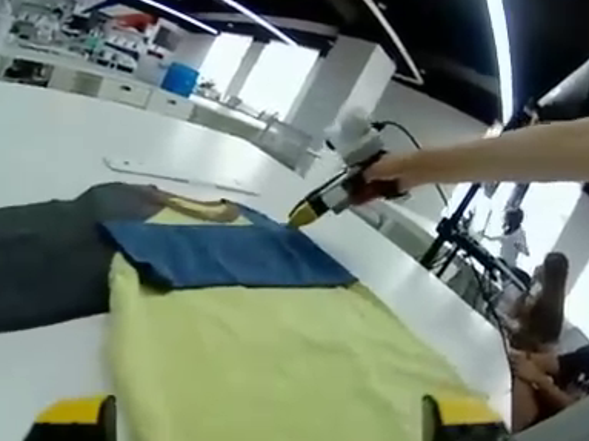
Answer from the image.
[request] How far into the scene is the spot at (428, 263), counting from the camera? In centimeters, please.
[reply] 104.9
[request] Which is at less depth: the yellow shirt at (272, 411) or the blue panel at (225, 254)?
[reply] yellow shirt
[request] Estimate how far from the lens the spot at (395, 265) is. In centimeters, please.
[reply] 67.8
[request] What's the distance to the spot at (116, 49) from the camera position? In centimeters, please.
[reply] 452.7
[request] Assess if the spot at (174, 268) is at a larger distance from the camera than the spot at (336, 192).
[reply] No
[request] Determine whether the spot at (272, 59) or the spot at (89, 229) is closer to the camera.
[reply] spot at (89, 229)
[request] What is the Euclidean distance between the spot at (395, 265) and the spot at (336, 192)? In centimeters, please.
[reply] 29.2
